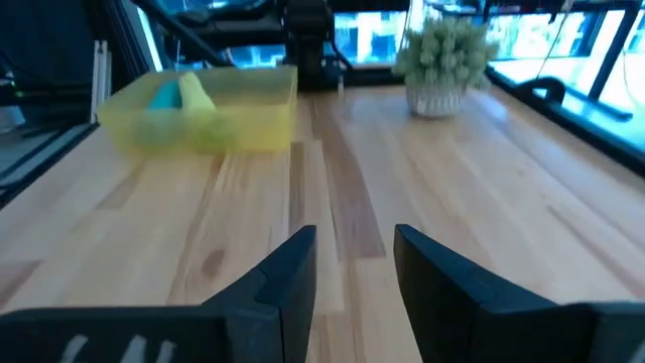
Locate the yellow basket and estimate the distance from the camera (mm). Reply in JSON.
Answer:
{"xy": [242, 120], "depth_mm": 422}

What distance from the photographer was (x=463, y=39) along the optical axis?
0.454m

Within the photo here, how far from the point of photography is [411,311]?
8.9cm

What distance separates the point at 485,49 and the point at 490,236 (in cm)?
29.5

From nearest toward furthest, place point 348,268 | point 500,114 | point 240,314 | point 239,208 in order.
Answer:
1. point 240,314
2. point 348,268
3. point 239,208
4. point 500,114

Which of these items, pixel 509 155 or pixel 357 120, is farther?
pixel 357 120

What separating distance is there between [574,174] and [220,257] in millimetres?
402

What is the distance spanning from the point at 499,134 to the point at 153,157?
48.1 centimetres

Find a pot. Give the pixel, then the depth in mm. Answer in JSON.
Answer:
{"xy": [442, 61], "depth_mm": 455}

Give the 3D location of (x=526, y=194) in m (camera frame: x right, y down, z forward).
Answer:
(0.219, 0.012, 0.352)

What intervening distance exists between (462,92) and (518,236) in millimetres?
270

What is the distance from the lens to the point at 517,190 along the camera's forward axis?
358 millimetres

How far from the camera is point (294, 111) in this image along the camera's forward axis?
0.504 m

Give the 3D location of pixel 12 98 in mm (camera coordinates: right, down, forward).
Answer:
(-606, -165, 632)

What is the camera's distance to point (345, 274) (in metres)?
0.269

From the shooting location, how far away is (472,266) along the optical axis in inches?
2.89

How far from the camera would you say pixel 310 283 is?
0.088 meters

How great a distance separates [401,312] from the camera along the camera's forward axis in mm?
240

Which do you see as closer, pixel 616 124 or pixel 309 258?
pixel 309 258
